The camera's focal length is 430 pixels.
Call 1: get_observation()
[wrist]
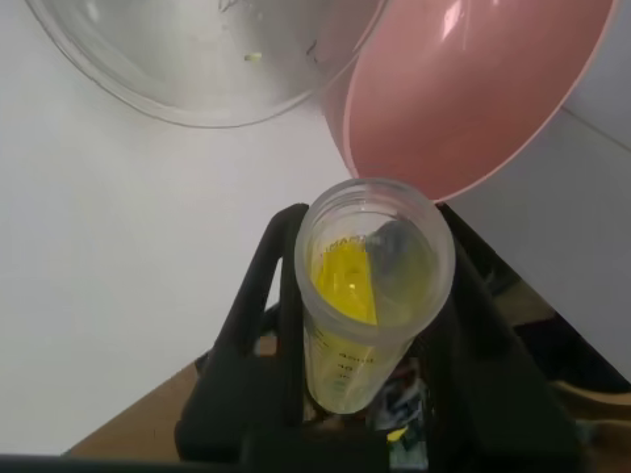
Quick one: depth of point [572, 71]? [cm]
Roughly 22.6 cm.

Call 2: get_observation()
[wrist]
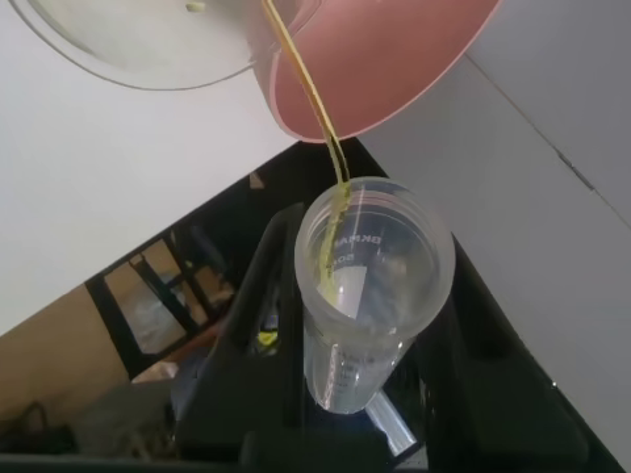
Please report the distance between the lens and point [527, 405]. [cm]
Looks like 7.0 cm.

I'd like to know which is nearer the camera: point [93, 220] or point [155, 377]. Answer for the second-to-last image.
Point [93, 220] is in front.

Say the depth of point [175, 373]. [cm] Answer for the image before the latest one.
Estimated at 38.7 cm.

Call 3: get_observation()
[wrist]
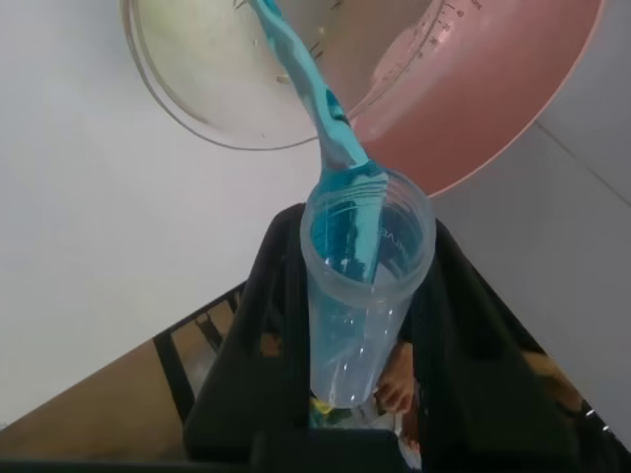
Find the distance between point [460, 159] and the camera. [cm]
The camera is 27.5 cm from point [460, 159].

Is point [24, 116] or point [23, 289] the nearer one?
Point [24, 116] is closer.

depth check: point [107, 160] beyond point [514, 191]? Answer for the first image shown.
No

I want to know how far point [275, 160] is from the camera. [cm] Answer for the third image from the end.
Around 26.3 cm.

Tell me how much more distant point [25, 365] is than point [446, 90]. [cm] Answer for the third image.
Just about 5.8 cm.

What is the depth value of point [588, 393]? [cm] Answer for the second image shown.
Roughly 41.1 cm from the viewpoint.

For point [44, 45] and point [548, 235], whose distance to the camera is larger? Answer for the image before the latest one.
Point [548, 235] lies farther out.

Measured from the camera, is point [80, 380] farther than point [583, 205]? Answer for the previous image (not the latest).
Yes

